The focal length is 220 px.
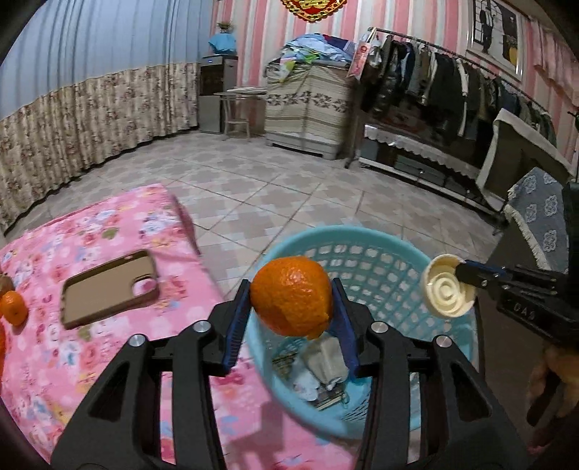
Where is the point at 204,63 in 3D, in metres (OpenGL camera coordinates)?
(-1.049, 2.051, -2.029)

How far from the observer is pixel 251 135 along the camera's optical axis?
8.039ft

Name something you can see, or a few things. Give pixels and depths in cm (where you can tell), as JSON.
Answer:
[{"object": "lid", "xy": [445, 293], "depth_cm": 15.9}, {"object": "covered cabinet", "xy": [308, 105], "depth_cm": 175.9}, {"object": "whole tangerine", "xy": [13, 307]}, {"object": "pink floral cloth", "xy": [91, 362]}, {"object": "brown phone case", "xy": [109, 286], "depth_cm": 19.3}, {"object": "clothes rack", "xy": [452, 80], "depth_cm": 108.4}]

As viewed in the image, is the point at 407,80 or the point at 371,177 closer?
the point at 407,80

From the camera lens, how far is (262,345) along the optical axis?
15.3 centimetres

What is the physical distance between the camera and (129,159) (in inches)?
69.80

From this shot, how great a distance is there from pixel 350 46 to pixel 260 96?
1158 mm

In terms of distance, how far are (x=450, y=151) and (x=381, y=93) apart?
79.4 centimetres

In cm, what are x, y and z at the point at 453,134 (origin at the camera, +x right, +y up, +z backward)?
(130.3, 75.7, -129.9)

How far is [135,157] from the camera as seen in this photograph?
182.8cm

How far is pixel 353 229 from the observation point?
0.939 ft

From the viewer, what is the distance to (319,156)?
2064mm

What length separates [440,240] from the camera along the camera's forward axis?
1.17m

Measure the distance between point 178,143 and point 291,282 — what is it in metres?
2.59

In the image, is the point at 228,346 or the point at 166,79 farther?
the point at 166,79

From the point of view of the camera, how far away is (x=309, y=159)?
6.382ft

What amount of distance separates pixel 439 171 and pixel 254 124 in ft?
6.74

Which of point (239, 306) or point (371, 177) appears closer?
point (239, 306)
